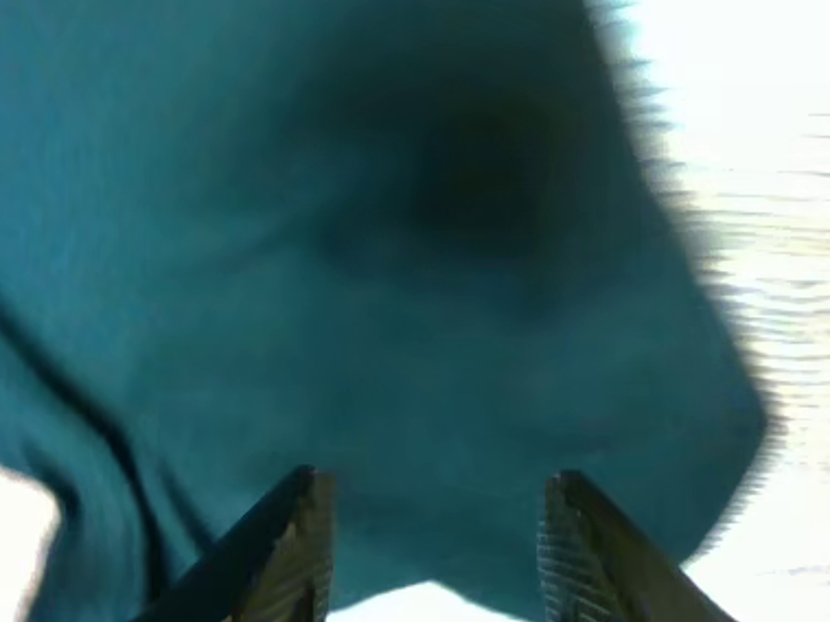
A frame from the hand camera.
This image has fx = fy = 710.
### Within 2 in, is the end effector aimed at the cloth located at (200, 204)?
nope

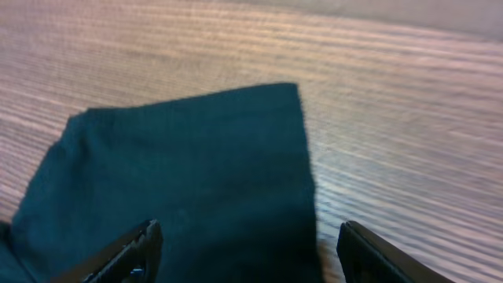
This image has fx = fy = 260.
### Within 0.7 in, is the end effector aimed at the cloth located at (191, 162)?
nope

